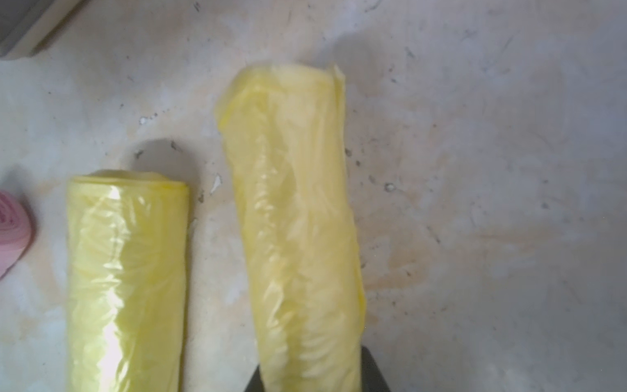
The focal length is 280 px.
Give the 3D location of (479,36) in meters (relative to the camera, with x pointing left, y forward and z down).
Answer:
(-0.052, 0.085, -0.047)

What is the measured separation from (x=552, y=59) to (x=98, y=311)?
0.164 m

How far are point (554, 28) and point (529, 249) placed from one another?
0.061 meters

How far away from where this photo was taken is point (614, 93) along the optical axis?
0.247 ft

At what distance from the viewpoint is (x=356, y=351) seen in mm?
67

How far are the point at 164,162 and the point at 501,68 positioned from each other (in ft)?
0.434

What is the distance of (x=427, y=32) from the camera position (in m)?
0.090

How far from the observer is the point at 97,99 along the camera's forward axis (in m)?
0.137

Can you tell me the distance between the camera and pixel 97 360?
97 millimetres

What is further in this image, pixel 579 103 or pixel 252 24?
pixel 252 24

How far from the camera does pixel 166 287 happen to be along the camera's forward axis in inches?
4.12

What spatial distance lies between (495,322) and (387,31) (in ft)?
0.311

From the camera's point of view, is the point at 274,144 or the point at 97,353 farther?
the point at 97,353

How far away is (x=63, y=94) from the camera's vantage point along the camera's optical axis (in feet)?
0.477

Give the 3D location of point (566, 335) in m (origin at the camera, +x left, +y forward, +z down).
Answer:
(-0.074, 0.079, 0.038)

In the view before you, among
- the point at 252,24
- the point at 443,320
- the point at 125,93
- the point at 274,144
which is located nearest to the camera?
the point at 274,144

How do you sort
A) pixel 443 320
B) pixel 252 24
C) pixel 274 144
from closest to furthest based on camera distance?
pixel 274 144
pixel 443 320
pixel 252 24

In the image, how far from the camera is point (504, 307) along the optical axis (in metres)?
0.084

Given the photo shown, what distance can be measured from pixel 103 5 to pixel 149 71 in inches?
1.72

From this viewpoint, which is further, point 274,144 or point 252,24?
point 252,24

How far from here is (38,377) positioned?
0.149m

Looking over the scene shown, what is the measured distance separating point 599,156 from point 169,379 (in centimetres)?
15.8

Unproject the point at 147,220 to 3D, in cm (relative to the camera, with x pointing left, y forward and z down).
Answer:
(5.8, 9.8, 0.8)
